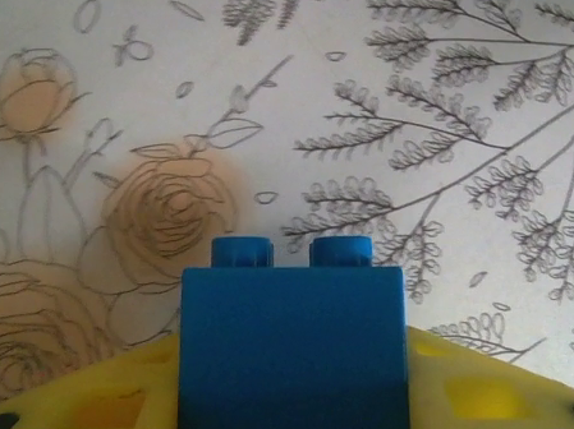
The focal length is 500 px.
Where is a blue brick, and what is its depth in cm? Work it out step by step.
Position in the image: (295, 356)
Endpoints: (180, 372), (407, 372)
Size in the image = 407 − 180 = 227 px
Actual size ≈ 3.2 cm
Depth = focal length × actual size ÷ size in the image = 500 × 3.2 ÷ 227 = 7.0 cm
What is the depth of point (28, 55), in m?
0.11
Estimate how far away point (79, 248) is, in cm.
10.0
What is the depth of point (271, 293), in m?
0.07
